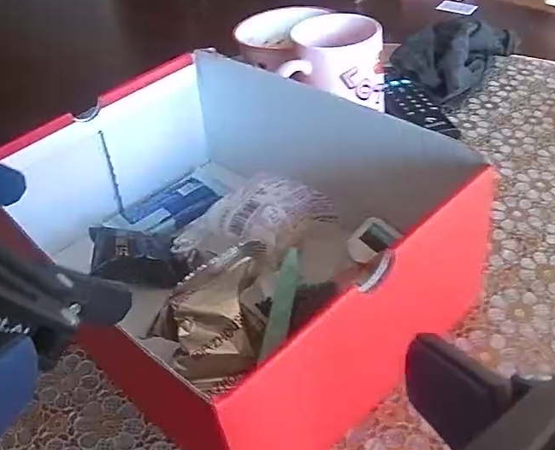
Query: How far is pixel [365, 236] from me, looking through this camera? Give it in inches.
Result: around 17.3 inches
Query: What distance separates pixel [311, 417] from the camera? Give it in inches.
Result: around 12.1 inches
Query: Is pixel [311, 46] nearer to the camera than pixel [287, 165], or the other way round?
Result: pixel [287, 165]
